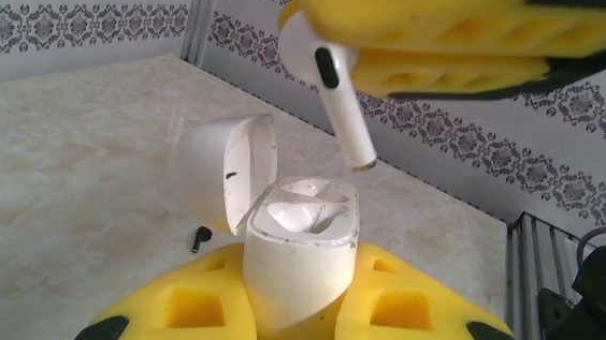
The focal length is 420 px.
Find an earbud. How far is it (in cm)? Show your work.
Pixel: (322, 62)
Edges: (292, 15), (370, 137)
Size in the image = √((370 - 292)² + (137 - 15)²) = 145 px
True size ≈ 2.7 cm
Distance from the camera = focal length · true size / size in the image = 420 · 2.7 / 145 = 7.8 cm
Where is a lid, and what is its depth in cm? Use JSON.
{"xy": [219, 174], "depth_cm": 7.4}
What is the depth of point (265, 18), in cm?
86.1
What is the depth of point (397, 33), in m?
0.074
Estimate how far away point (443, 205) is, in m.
0.658
